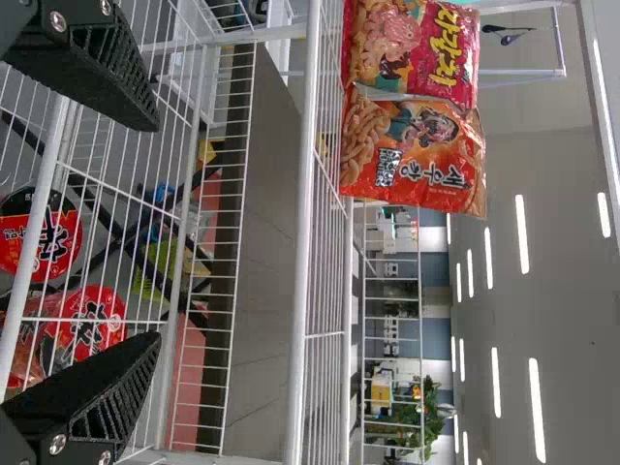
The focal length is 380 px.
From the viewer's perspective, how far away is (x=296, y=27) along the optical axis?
0.729m

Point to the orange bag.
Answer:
[417, 149]

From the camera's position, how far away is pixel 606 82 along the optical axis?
52.7 cm

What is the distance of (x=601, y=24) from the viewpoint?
54.9cm

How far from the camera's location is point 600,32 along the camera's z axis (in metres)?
0.546
